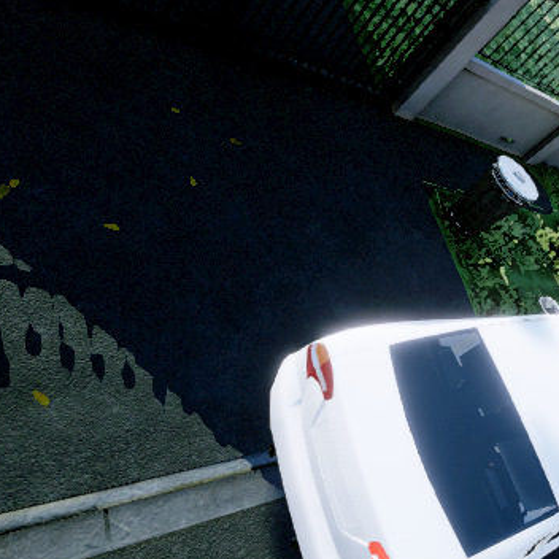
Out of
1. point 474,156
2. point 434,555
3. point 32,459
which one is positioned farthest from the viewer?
point 474,156

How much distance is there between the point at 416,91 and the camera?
21.8ft

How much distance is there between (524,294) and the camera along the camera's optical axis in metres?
6.44

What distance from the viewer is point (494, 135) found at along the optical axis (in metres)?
8.21

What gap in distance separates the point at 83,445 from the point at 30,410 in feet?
1.11

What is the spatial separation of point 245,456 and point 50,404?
1239 mm

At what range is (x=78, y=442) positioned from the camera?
3076 mm

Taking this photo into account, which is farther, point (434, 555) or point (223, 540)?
point (223, 540)

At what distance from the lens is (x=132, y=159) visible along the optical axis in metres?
4.16

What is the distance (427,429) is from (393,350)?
52cm

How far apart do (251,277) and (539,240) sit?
532 centimetres

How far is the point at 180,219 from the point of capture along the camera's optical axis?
4.11 m

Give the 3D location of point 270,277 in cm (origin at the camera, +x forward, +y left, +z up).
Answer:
(431, 5, 3)

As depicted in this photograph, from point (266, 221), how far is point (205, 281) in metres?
0.93

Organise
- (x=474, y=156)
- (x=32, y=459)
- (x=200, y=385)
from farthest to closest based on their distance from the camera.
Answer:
(x=474, y=156) > (x=200, y=385) > (x=32, y=459)

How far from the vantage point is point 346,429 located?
9.10ft

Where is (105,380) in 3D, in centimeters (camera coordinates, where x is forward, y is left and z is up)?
(329, 102, -60)

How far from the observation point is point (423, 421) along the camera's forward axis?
3.00 metres

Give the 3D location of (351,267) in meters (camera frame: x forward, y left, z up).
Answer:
(4.89, -0.72, 0.12)

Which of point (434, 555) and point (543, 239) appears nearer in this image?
point (434, 555)

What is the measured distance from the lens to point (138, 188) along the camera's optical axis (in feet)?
13.3

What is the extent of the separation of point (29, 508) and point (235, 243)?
224cm

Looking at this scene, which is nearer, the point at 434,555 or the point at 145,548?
the point at 434,555
